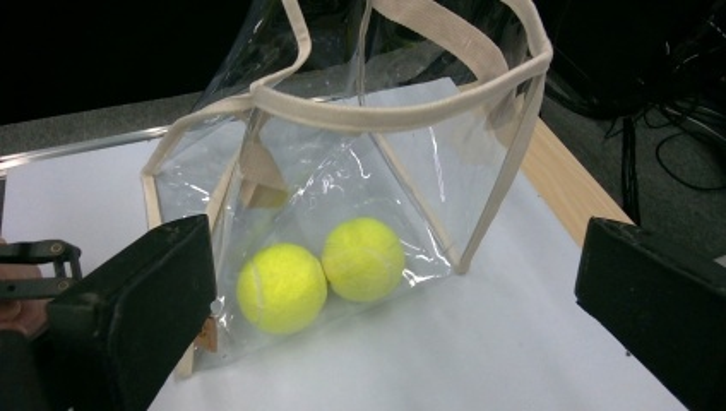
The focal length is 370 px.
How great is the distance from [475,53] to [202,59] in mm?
1150

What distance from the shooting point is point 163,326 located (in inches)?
2.61

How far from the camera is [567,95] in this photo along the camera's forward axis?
58.51 inches

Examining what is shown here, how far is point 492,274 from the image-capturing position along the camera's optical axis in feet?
1.113

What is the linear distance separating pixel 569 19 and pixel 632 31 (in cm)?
22.8

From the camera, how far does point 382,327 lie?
30.6 cm

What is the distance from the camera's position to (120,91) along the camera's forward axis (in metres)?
1.192

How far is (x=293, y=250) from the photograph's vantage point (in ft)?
0.889

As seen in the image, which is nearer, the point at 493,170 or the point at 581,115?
the point at 493,170

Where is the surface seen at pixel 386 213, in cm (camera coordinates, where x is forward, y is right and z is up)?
(36.8, 2.3, -0.8)

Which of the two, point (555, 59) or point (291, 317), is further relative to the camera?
point (555, 59)

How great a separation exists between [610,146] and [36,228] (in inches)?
62.78

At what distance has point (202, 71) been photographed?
122.7 centimetres

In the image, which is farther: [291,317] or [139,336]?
[291,317]

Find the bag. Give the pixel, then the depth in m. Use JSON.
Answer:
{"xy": [360, 190], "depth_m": 0.381}

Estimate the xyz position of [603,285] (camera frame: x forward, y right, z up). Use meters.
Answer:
(0.082, 0.054, -0.018)

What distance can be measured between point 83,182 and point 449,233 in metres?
0.357

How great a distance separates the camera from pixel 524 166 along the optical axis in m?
0.441
